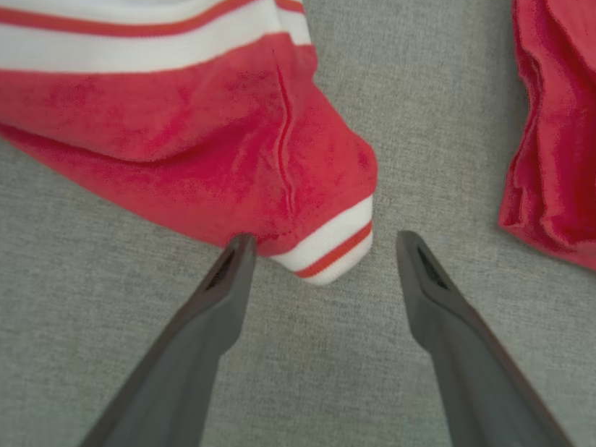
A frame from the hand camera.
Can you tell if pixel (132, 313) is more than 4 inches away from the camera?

Yes.

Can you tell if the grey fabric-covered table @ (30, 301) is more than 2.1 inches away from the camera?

Yes.

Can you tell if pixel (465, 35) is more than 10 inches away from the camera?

No.

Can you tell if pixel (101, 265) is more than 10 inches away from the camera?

No.

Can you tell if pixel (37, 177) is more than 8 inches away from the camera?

No.

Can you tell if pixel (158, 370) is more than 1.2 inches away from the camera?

Yes.

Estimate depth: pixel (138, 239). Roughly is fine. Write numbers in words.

Five inches.

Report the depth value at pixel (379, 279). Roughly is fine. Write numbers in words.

Five inches.

